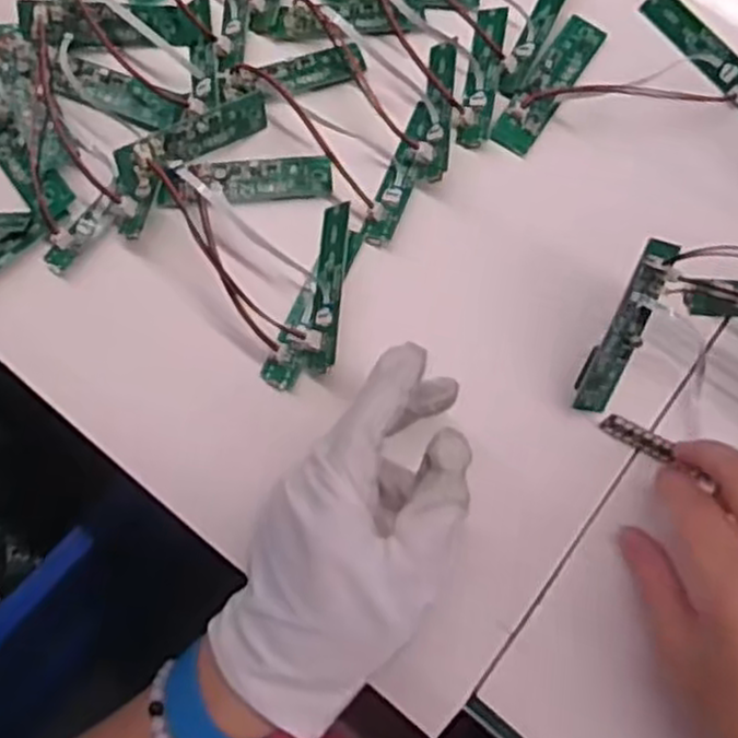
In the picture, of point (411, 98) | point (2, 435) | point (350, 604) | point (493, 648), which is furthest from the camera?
point (2, 435)

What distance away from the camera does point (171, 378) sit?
0.38 m

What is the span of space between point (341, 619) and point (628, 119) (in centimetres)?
28.9

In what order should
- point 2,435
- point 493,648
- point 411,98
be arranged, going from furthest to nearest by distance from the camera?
point 2,435
point 411,98
point 493,648

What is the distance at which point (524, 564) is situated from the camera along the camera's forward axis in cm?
37.1

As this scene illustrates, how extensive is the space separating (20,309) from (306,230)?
0.470 ft

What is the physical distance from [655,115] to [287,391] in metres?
0.24

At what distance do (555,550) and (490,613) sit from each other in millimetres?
39

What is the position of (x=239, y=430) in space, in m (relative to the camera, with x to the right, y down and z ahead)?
(-0.061, 0.027, 0.383)

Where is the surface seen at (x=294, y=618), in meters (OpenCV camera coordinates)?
(-0.028, 0.090, 0.315)

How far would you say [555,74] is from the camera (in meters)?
0.42

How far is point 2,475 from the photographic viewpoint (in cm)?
79.9

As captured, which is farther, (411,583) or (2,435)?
(2,435)

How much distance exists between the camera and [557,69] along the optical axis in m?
0.42

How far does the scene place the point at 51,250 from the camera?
384 millimetres

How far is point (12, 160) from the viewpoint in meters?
0.39

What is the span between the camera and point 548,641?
1.198 ft

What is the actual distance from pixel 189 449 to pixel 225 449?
17mm

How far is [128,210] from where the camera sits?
380 mm

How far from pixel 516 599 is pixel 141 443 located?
0.18 meters

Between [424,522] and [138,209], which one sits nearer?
[424,522]

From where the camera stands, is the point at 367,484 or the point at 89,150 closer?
the point at 367,484

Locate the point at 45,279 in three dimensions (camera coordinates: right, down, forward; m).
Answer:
(-0.157, -0.044, 0.382)
